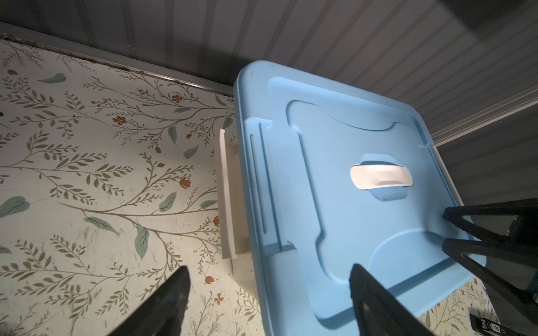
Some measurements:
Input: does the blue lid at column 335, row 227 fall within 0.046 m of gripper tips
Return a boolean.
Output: false
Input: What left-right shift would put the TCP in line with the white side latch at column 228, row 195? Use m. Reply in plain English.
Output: The lateral move that lines the hand up with the white side latch at column 228, row 195 is 0.030 m to the left.
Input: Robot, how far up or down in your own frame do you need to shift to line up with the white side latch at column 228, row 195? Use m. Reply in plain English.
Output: In the eye-in-hand camera, the up/down gap between the gripper's aim and the white side latch at column 228, row 195 is 0.003 m up.
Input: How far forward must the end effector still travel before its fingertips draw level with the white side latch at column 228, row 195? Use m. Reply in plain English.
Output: Along the gripper's pointing direction, the white side latch at column 228, row 195 lies ahead of the fingertips by 0.064 m.
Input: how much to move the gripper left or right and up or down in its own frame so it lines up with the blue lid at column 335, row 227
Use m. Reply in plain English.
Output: The in-plane displacement from the gripper axis to the blue lid at column 335, row 227 amounts to 0.057 m to the right and 0.024 m down.
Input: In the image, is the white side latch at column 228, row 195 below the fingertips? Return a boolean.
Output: False.
